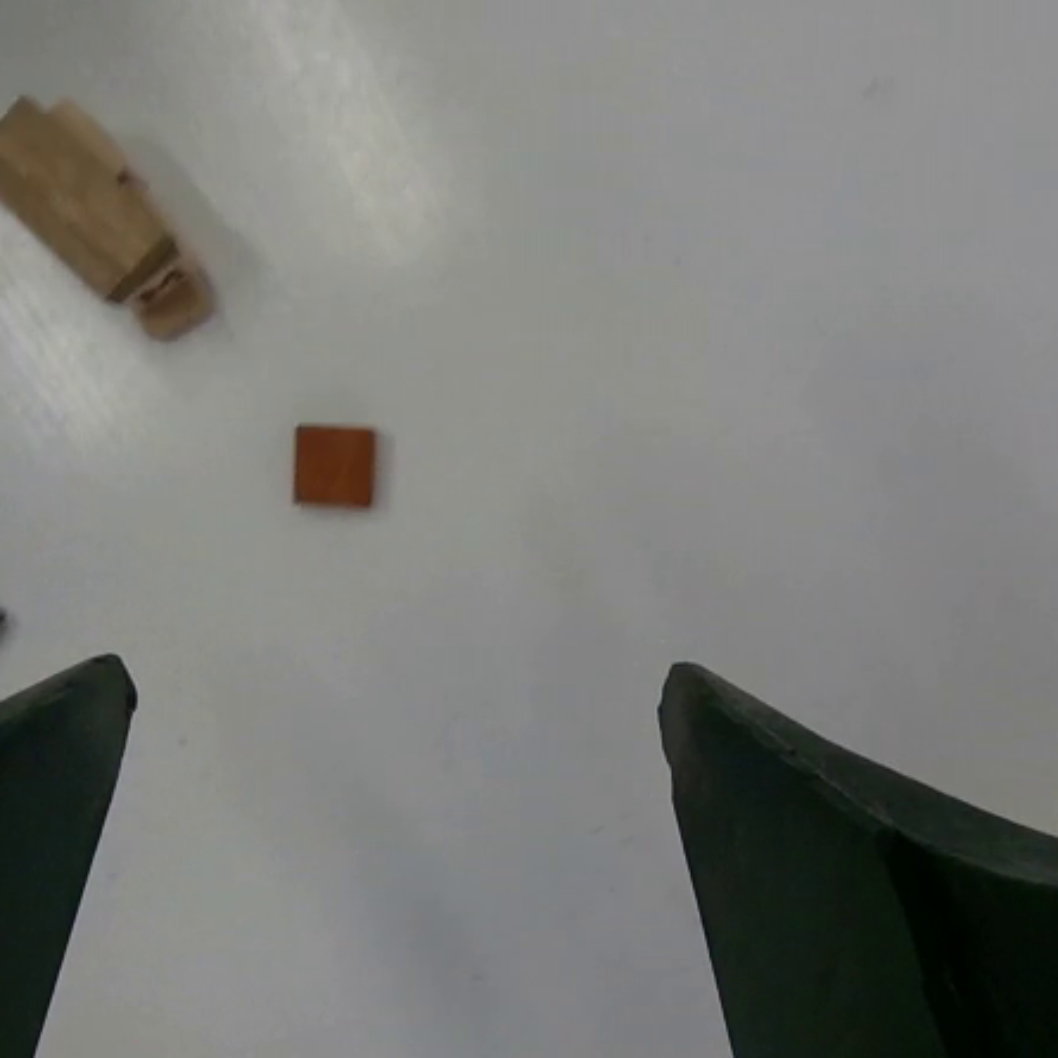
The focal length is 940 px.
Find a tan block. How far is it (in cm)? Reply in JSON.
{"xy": [72, 190], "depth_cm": 28.7}
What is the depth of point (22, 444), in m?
0.36
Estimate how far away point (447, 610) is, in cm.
37.2
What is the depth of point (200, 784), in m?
0.38
